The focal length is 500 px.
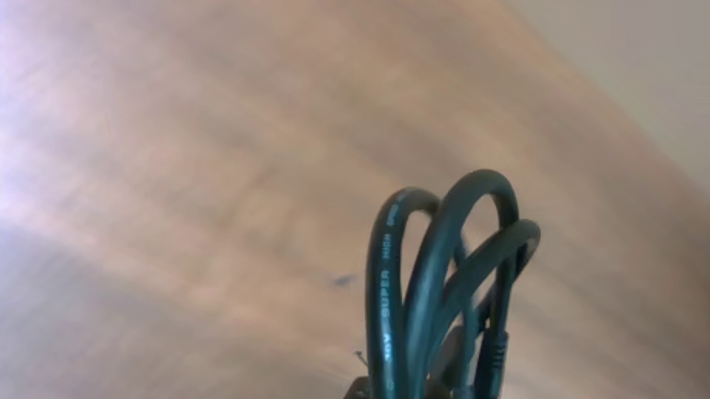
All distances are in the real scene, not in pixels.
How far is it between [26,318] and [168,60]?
16.6 centimetres

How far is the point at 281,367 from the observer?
0.297 m

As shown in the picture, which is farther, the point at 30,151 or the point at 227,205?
the point at 227,205

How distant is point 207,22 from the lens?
1.132 feet

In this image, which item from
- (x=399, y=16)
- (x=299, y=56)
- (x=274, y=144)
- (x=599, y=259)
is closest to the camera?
(x=274, y=144)

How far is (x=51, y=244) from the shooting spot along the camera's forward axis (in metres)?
0.264

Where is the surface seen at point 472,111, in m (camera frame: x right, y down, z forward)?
(0.104, -0.077, 0.441)

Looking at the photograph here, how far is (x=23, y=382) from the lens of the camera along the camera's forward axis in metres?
0.241

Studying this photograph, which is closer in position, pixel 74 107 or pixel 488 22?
pixel 74 107

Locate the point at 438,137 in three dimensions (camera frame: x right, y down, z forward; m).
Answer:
(0.069, -0.050, 0.412)

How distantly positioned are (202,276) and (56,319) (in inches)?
2.85

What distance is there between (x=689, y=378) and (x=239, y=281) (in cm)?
47.6

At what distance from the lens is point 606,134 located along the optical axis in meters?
0.532

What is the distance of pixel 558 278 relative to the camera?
1.413 ft

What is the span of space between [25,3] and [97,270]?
0.504 ft

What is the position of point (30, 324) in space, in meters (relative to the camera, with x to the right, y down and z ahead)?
(-0.156, 0.060, 0.250)

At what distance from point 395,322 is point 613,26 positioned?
18.89 inches

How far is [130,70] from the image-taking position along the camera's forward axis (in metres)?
0.311

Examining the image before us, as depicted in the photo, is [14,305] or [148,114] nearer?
[14,305]

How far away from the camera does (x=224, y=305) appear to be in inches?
11.56

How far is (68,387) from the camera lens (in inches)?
9.77

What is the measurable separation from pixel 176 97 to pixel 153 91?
13 mm

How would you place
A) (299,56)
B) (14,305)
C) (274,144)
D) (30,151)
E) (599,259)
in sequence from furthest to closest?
(599,259) > (299,56) > (274,144) > (30,151) > (14,305)
